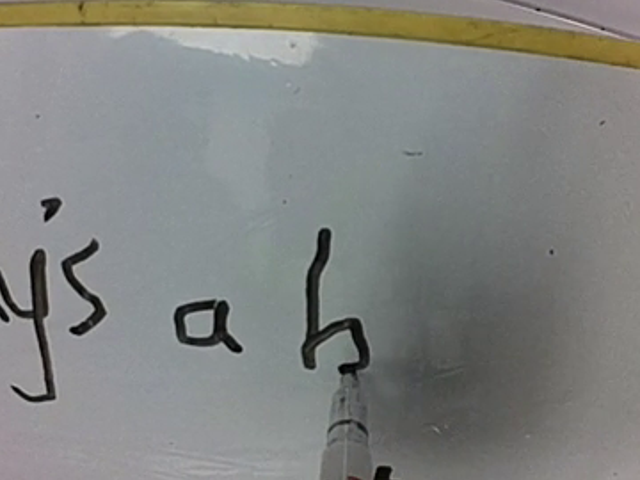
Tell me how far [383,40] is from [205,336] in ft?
0.269

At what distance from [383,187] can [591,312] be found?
0.060m

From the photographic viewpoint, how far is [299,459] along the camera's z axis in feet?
0.533

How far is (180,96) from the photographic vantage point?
0.410 ft

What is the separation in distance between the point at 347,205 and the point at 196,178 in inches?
1.32

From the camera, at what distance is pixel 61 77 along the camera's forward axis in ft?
0.411

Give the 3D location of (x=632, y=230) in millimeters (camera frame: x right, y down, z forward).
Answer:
(71, -2, 128)

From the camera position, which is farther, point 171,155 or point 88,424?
point 88,424

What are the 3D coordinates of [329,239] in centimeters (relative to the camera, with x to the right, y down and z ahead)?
(0.2, 0.0, 13.5)

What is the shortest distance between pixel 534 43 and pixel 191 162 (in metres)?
0.077

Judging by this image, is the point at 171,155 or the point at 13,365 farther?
the point at 13,365

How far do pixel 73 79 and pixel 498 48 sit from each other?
0.299ft

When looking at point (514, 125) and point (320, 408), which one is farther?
point (320, 408)

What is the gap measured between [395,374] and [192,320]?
5.1cm

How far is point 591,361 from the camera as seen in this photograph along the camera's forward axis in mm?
142

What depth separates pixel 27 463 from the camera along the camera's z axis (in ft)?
0.583

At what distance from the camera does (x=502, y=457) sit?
0.157m

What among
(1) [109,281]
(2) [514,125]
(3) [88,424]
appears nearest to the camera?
(2) [514,125]

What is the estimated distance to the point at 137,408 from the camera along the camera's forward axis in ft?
0.528

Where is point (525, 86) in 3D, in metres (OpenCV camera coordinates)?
(0.042, -0.031, 0.118)

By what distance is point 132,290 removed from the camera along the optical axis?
0.145 metres

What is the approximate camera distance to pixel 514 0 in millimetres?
533

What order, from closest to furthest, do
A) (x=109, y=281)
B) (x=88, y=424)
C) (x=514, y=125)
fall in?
(x=514, y=125), (x=109, y=281), (x=88, y=424)
